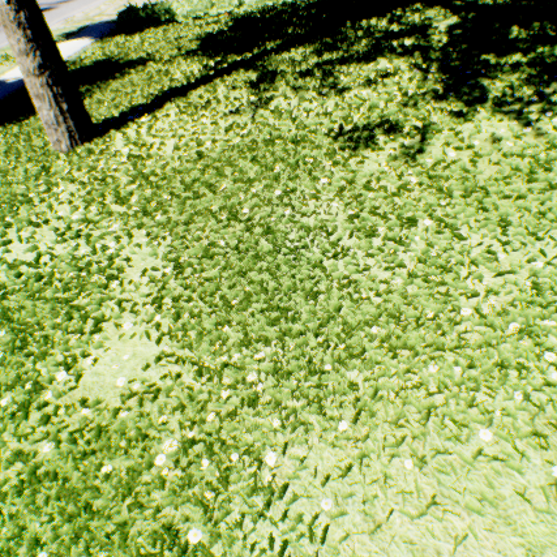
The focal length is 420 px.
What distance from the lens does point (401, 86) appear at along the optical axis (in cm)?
689

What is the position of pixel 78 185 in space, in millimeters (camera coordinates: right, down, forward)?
(-3091, -1459, 6483)

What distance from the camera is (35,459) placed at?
3373 mm

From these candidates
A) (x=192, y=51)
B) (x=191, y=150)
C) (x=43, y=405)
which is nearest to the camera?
(x=43, y=405)

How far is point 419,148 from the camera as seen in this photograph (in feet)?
18.2

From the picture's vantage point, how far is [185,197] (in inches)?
221

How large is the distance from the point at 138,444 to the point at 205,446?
0.57 metres

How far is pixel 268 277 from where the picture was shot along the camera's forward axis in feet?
13.8

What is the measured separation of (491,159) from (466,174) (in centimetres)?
53

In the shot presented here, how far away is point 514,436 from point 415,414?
637 millimetres

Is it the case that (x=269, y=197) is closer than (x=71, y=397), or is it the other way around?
(x=71, y=397)

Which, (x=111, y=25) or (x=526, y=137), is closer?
(x=526, y=137)

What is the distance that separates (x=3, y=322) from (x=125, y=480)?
257 cm

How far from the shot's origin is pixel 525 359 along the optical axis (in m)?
3.20

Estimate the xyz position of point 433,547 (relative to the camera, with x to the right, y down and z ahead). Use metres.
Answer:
(0.90, 1.55, 2.50)

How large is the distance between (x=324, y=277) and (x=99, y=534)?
103 inches

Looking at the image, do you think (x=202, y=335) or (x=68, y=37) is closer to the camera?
(x=202, y=335)

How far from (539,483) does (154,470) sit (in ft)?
8.30

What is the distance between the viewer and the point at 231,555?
2642 mm

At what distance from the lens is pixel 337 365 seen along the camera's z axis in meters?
3.36

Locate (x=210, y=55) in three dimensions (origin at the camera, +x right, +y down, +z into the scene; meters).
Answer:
(-1.73, -5.72, 10.37)

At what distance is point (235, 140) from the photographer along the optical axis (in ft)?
22.0

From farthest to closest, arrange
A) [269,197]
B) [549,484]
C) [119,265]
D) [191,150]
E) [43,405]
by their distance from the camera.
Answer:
[191,150], [269,197], [119,265], [43,405], [549,484]
